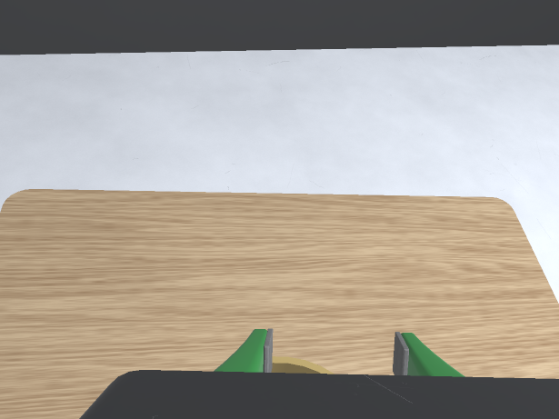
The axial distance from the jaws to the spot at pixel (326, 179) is 10.5 in.
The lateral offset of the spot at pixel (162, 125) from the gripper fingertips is 5.1 in left.
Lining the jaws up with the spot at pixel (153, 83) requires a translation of 5.8 in left and 4.9 in up.
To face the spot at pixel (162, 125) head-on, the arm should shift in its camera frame up.
